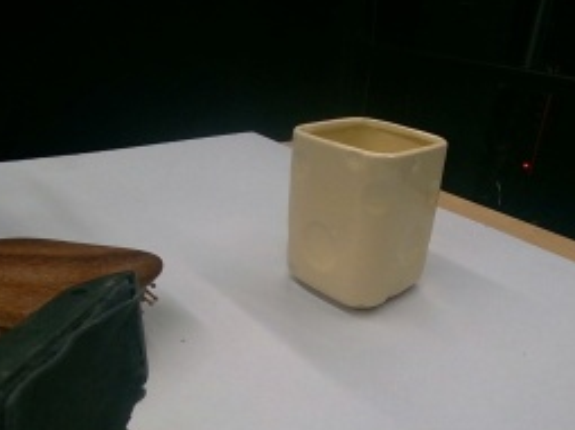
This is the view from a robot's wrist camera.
To grasp the cup at (364, 160), what opening width is needed? Answer in centimetres. 9.5 cm
How big is the cup at (364, 160) along its longest side? Answer in centimetres. 13.4 cm
